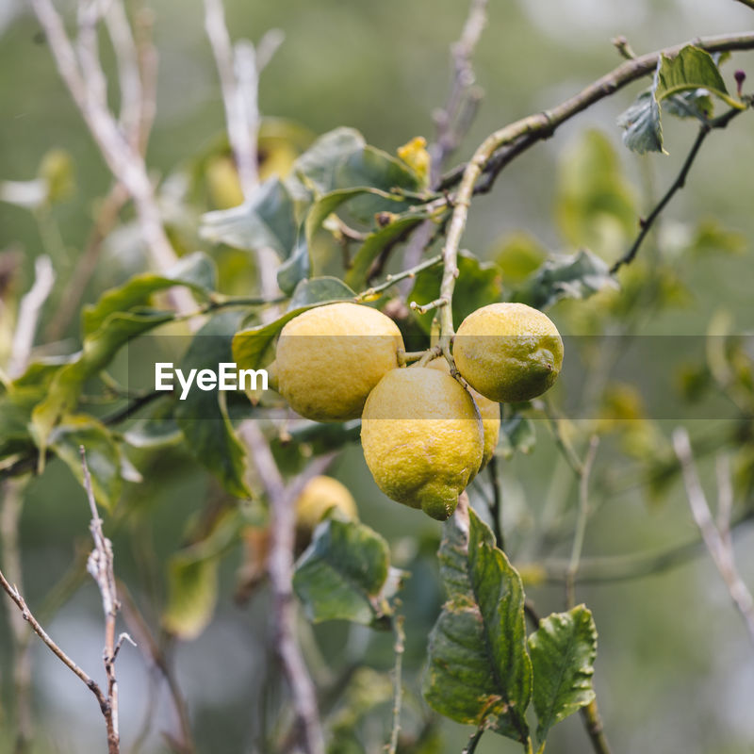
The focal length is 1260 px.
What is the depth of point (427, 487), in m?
0.598
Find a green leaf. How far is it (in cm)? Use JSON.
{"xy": [478, 633], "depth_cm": 68.6}
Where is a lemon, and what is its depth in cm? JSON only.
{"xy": [421, 439], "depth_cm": 58.5}
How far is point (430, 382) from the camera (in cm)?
59.3
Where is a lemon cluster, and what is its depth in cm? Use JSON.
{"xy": [419, 397], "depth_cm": 58.9}
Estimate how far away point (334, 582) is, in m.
0.858
